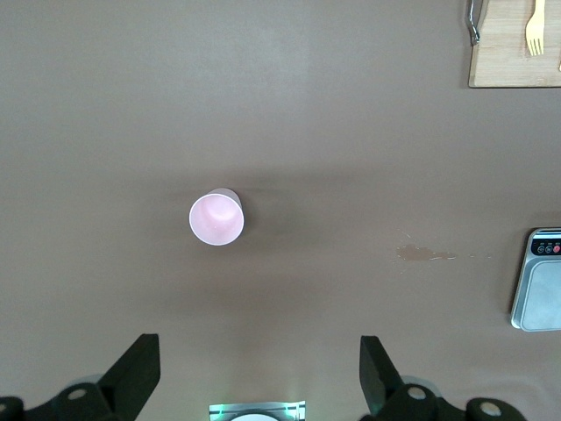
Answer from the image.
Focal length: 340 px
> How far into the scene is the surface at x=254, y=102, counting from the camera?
510 millimetres
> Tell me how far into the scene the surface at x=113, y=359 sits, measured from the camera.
629 millimetres
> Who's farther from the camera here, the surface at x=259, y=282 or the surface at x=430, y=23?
the surface at x=259, y=282
